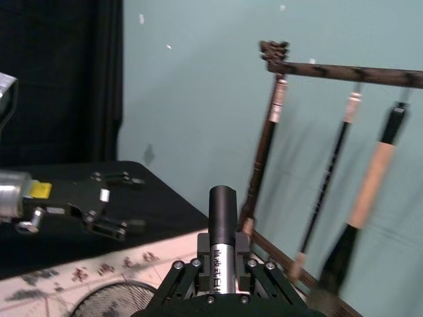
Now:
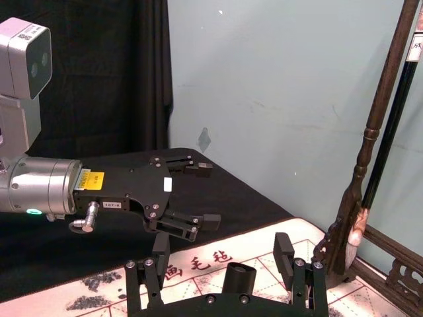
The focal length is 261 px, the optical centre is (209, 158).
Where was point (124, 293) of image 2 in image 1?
[61, 287]
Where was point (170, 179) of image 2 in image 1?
[107, 191]
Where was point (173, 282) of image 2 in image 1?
[105, 277]
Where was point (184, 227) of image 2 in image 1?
[114, 229]
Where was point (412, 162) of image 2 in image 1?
[294, 186]
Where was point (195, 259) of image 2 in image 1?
[127, 258]
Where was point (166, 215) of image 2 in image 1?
[101, 220]
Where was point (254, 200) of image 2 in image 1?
[186, 211]
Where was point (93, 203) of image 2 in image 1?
[39, 208]
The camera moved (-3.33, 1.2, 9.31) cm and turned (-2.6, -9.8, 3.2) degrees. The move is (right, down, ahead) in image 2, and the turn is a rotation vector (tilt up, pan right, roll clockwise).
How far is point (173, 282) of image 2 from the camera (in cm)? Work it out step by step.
In image 1: (105, 277)
Lens distortion: small
Without the rotation = (105, 277) rotated by (2.6, 9.8, -3.2) degrees = (161, 262)
Parallax in y = 262 - 282 = -20 px
Pixels from centre = 262 - 158 = 104 px
Depth = (focal length * move down - pixels from centre * move ahead) / parallax = (261 * 1.2 - 104 * 9.31) / (-20) = (313.2 - 968.24) / (-20) = -655.04 / (-20) = 32.8 cm
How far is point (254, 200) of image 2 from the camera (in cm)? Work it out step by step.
In image 1: (186, 211)
Lens distortion: small
Without the rotation = (186, 211) rotated by (2.6, 9.8, -3.2) degrees = (233, 199)
Parallax in x = 233 - 254 = -21 px
Pixels from centre = 233 - 209 = 24 px
Depth = (focal length * move right - pixels from centre * move ahead) / parallax = (261 * (-3.33) - 24 * 9.31) / (-21) = (-869.13 - 223.44) / (-21) = -1092.57 / (-21) = 52.0 cm
